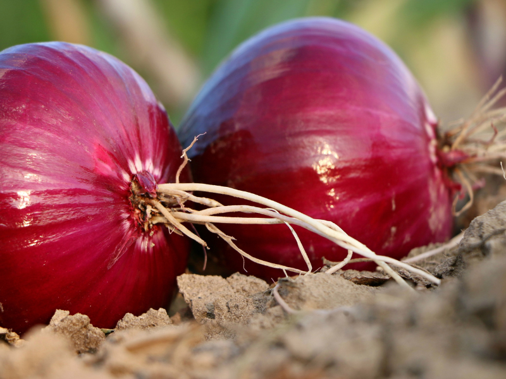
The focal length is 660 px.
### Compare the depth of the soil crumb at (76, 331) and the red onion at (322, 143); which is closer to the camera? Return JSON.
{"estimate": "soil crumb"}

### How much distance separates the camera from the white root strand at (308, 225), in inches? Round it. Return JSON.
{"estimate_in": 6}

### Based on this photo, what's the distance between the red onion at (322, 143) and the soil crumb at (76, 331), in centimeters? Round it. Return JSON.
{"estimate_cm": 8}

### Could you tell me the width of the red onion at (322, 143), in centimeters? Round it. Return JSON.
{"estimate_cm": 8}

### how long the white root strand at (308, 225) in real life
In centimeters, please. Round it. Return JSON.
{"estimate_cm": 7}

